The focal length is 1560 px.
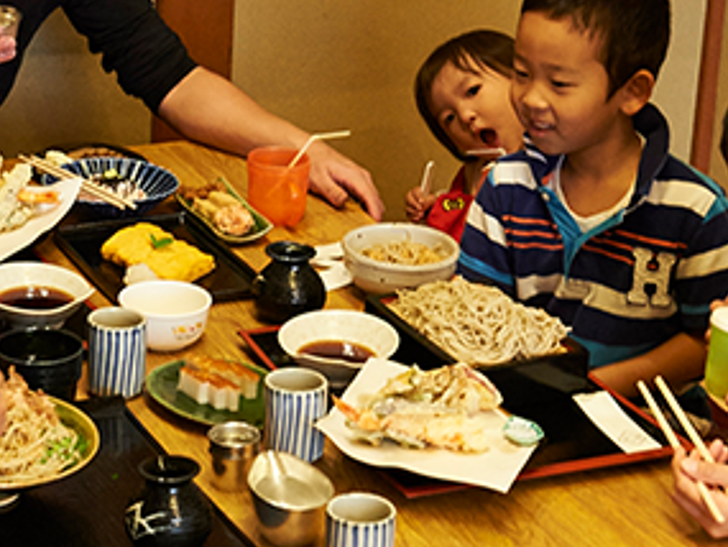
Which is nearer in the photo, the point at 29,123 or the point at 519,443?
the point at 519,443

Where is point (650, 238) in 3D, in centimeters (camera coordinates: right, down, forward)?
(41, -5, 226)

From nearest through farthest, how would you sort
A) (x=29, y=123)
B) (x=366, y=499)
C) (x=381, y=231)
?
(x=366, y=499) → (x=381, y=231) → (x=29, y=123)

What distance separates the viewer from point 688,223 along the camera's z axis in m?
2.23

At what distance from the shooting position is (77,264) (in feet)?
7.32

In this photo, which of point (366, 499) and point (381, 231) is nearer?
point (366, 499)

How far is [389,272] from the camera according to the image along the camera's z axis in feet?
7.06

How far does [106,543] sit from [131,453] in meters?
0.19

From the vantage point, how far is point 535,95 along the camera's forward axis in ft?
7.35

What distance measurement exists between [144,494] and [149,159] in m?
1.30

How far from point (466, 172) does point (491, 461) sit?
4.17ft

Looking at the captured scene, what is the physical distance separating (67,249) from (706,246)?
0.92 meters

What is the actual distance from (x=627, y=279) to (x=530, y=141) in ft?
0.81

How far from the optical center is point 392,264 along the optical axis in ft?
7.16

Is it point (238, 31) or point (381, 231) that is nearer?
point (381, 231)

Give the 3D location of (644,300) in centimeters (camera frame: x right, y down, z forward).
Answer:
(41, 4, 227)

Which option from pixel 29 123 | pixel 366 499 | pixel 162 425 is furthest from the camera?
pixel 29 123

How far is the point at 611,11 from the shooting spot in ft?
7.24

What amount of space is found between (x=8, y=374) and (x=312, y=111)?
2.17m

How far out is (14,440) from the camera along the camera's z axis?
5.27 ft

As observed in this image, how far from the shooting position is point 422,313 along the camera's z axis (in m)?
1.97

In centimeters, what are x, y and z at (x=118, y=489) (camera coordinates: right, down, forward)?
(-26, 22, 164)

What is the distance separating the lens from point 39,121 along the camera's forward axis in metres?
3.54
